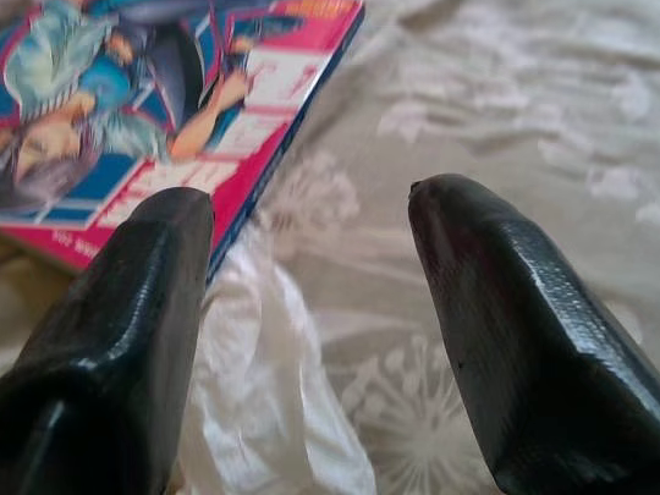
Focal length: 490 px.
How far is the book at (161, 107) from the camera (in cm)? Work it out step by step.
Physical size: about 15.1 cm
Edge pixels: (12, 22), (274, 172)
Apparent size = sqrt((274 - 12)^2 + (172 - 22)^2) = 302 px
Depth = focal length * physical size / apparent size = 490 * 15.1 / 302 = 24.5 cm
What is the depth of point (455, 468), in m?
0.18
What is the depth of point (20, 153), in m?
0.21
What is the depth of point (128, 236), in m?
0.07
